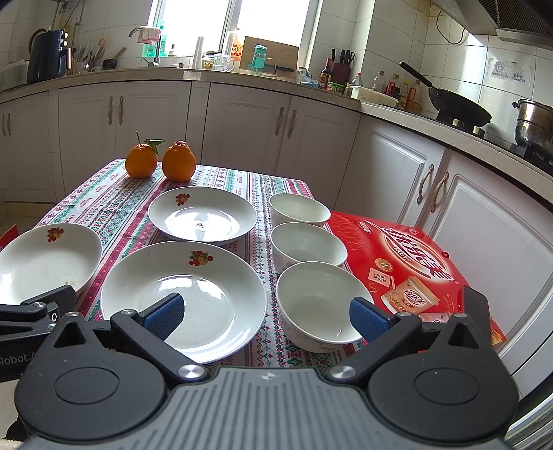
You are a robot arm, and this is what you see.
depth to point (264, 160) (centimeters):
125
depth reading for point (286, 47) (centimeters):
130
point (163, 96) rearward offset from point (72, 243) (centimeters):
69
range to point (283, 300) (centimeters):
27
